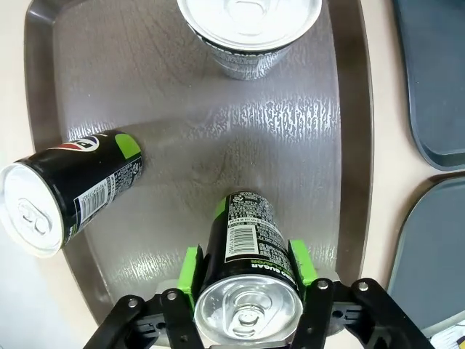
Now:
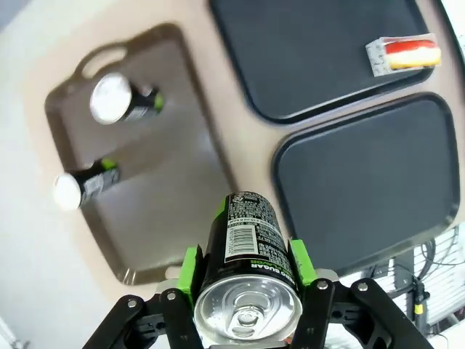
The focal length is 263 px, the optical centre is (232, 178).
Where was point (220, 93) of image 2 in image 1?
[374, 83]
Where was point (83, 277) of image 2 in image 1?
[41, 299]
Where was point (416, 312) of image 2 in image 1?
out of view
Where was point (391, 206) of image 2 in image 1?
out of view
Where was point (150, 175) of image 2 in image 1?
[204, 188]
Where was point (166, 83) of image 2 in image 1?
hidden
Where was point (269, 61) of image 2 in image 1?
[440, 68]
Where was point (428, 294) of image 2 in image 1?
out of view
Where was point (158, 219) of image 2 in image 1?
hidden
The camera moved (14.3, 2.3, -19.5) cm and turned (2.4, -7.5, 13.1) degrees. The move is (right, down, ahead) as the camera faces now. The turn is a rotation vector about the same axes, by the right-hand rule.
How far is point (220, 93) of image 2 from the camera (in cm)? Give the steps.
Match in image 1: (374, 83)
Lens distortion: too large to triangulate
Depth by eye ≈ 37.6 cm
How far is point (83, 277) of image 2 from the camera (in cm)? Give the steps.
Match in image 1: (41, 299)
Lens distortion: too large to triangulate
Depth by eye ≈ 50.8 cm
